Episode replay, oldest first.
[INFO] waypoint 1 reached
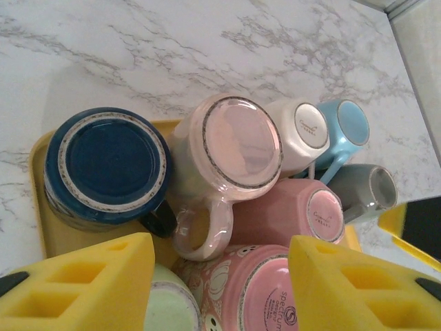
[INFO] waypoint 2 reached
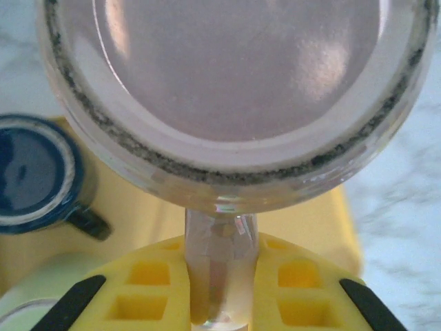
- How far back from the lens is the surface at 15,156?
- 18.2 centimeters
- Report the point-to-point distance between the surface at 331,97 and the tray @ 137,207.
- 25.2 centimeters
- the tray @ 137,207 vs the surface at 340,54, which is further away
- the tray @ 137,207
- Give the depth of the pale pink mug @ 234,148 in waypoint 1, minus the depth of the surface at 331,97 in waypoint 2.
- 13.4 centimeters
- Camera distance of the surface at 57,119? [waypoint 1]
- 25.0 centimeters
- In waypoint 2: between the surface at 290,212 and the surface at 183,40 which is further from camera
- the surface at 290,212
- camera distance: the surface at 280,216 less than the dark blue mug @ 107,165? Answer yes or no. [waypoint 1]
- no
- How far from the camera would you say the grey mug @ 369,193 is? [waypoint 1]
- 29.2 centimeters
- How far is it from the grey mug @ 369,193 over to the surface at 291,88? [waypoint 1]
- 21.1 centimeters
